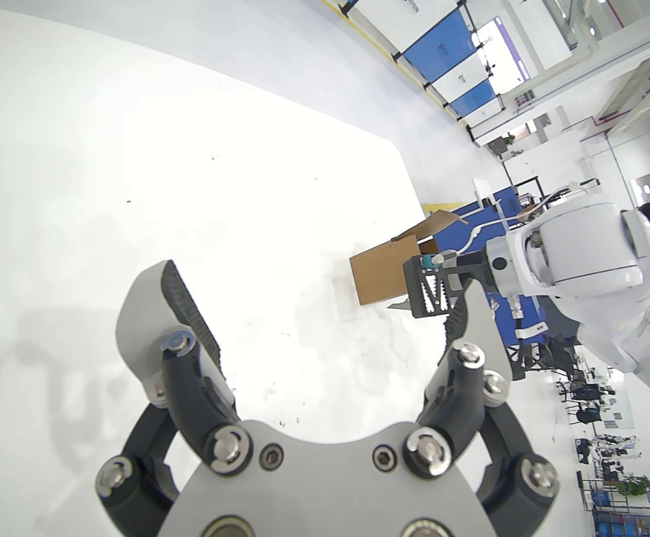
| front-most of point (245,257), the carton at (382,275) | Point (245,257). |
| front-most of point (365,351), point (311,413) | Point (311,413). |
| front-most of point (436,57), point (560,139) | Point (436,57). |
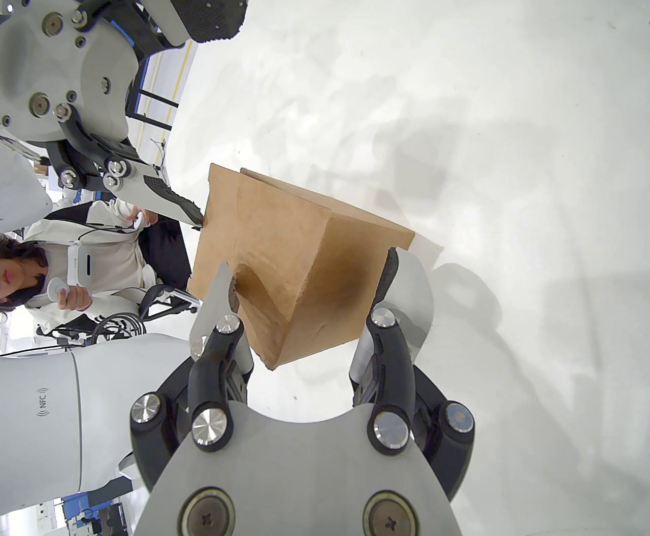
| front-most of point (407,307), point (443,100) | Point (407,307). |
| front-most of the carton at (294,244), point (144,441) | Point (144,441). |
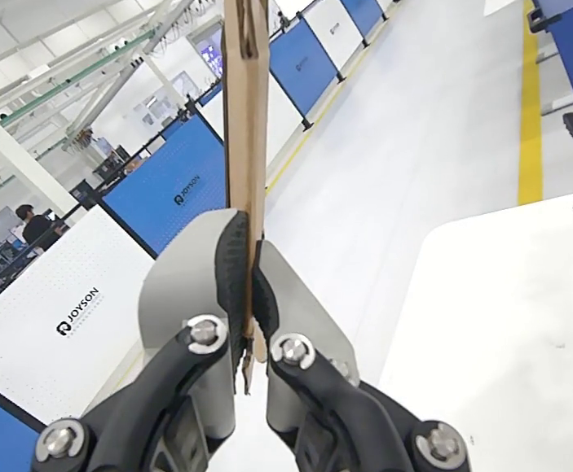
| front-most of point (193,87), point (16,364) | Point (16,364). |
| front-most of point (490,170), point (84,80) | Point (490,170). |
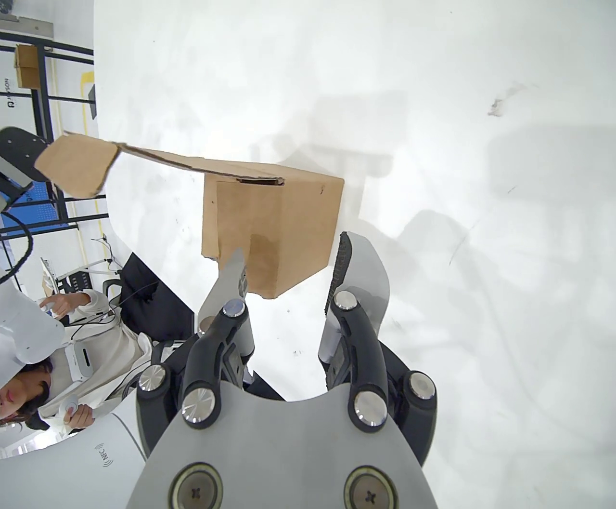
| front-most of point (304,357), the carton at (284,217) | The carton at (284,217). |
